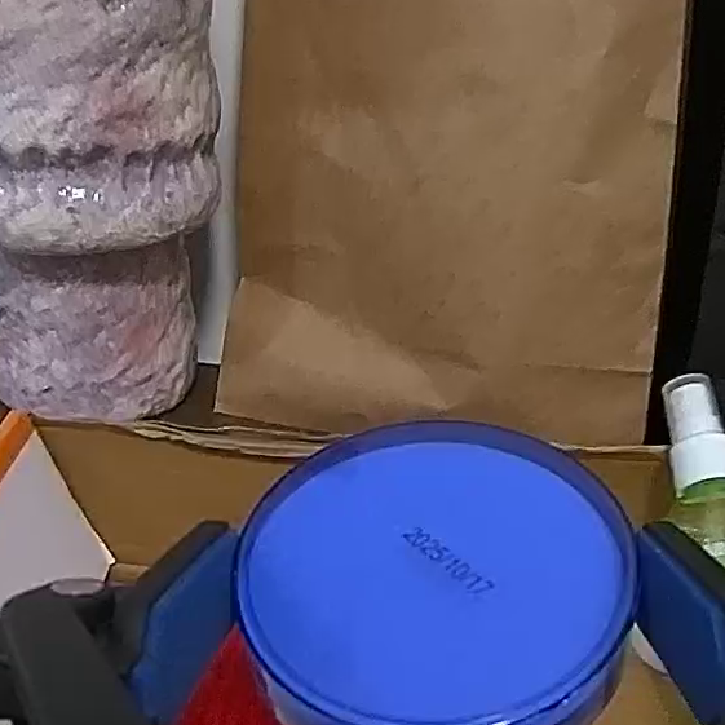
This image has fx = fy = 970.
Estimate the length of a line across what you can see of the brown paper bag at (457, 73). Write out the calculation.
True span ≈ 20.5 cm
Opposite edges: (244, 59), (678, 88)
Span in the image = √((678 - 244)² + (88 - 59)²) = 435 px
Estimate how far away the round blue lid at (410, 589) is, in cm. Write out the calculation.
True span ≈ 6.0 cm
Opposite edges: (238, 589), (635, 589)
Span in the image = 635 - 238 = 397 px
Depth = focal length × true span / span in the image = 970 × 6.0 / 397 = 14.7 cm
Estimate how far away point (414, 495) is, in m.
0.155
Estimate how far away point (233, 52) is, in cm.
46.6
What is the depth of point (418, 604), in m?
0.139
